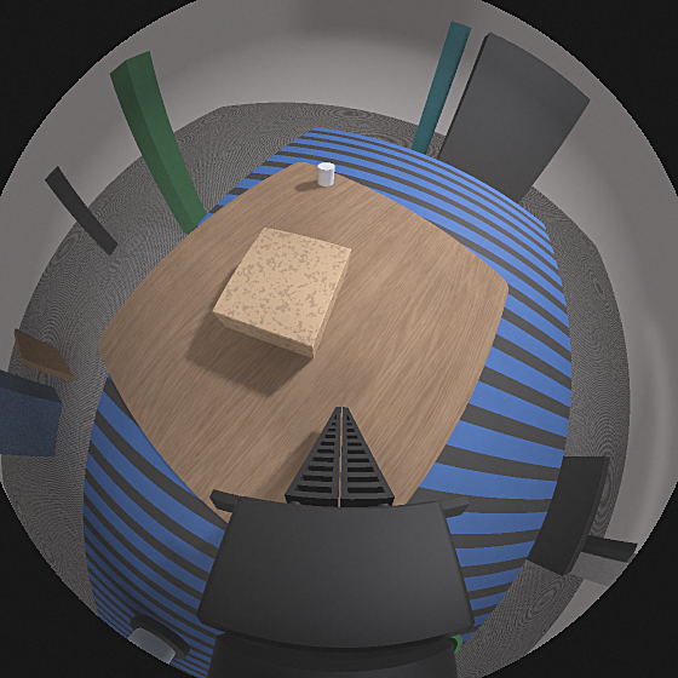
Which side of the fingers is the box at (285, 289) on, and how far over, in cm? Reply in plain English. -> From here, 4 cm left.
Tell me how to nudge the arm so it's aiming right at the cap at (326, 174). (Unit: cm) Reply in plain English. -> Translate 2 cm left and 22 cm up.
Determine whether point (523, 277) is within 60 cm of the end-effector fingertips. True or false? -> True
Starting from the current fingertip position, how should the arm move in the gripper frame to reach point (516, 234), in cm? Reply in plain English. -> Estimate: 30 cm right, 18 cm up and 20 cm forward.
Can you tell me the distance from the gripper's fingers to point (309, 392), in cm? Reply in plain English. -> It's 3 cm.
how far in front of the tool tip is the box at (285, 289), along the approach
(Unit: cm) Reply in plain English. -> 3 cm more.
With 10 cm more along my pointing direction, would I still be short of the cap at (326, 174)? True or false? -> True
